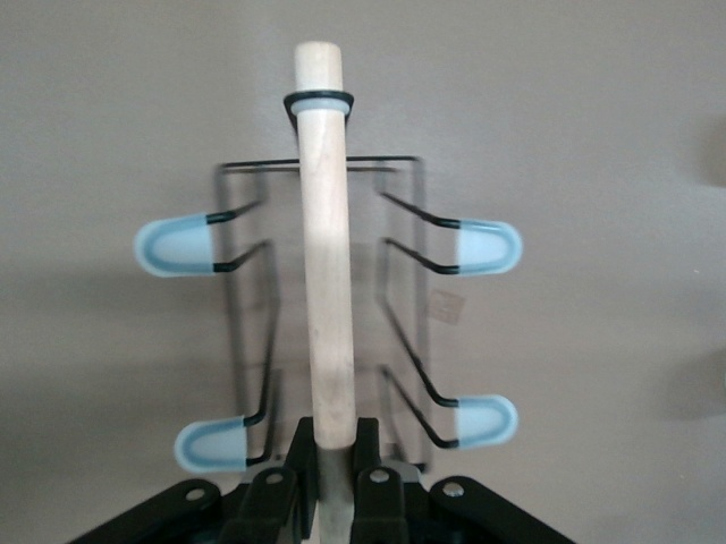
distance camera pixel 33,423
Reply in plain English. The camera sees pixel 33,423 at a depth of 30 centimeters.
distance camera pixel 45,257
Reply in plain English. The camera sees pixel 45,257 at a depth of 29 centimeters.
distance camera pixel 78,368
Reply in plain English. The camera sees pixel 78,368 at a depth of 30 centimeters.
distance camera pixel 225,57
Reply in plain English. The camera sees pixel 225,57 at a depth of 30 centimeters.
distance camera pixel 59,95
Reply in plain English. The camera sees pixel 59,95 at a depth of 28 centimeters.
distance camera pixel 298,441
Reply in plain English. The camera sees pixel 298,441 at a depth of 14 centimeters.
